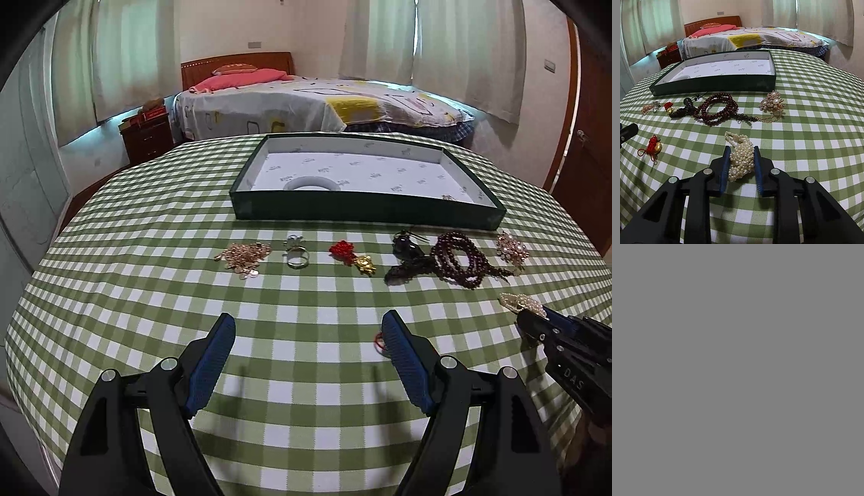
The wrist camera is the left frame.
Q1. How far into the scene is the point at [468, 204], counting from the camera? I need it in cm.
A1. 21 centimeters

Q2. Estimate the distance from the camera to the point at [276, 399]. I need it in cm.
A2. 12 centimeters

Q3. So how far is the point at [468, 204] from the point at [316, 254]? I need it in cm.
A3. 18 centimeters

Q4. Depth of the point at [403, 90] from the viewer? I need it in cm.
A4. 141 centimeters

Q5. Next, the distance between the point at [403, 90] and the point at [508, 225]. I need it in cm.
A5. 178 centimeters

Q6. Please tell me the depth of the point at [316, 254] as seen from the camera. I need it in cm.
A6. 21 centimeters

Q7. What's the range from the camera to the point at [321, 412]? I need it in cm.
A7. 11 centimeters

